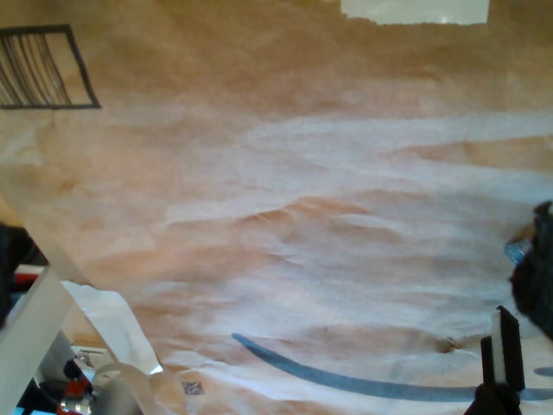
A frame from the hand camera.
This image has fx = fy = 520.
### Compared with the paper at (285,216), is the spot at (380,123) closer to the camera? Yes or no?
Yes

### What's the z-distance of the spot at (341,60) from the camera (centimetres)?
20.3

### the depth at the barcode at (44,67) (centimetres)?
22.7

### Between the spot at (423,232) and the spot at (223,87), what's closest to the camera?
spot at (223,87)

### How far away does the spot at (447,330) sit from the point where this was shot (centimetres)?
34.4

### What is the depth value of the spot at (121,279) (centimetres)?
37.8

